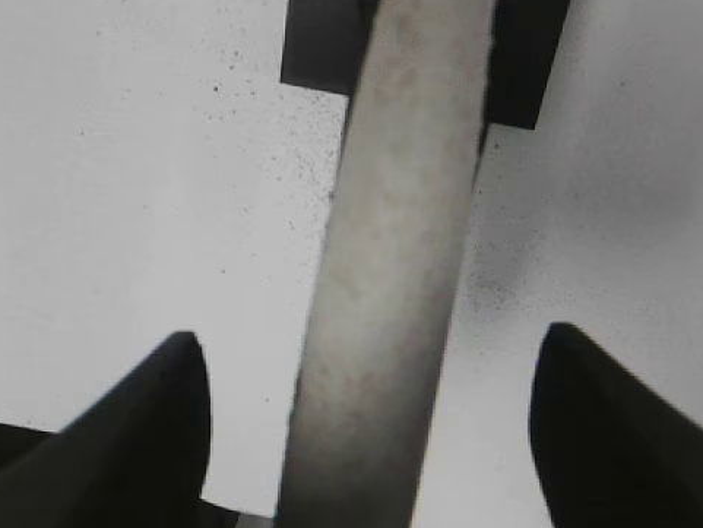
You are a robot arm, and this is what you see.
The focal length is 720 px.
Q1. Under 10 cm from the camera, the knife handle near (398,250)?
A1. Yes.

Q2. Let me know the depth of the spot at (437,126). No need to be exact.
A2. Roughly 8 cm.

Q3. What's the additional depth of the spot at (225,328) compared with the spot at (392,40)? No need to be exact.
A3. Roughly 18 cm.

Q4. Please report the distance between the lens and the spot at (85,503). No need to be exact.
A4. Roughly 7 cm.

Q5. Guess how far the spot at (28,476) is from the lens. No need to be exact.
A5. Roughly 8 cm.

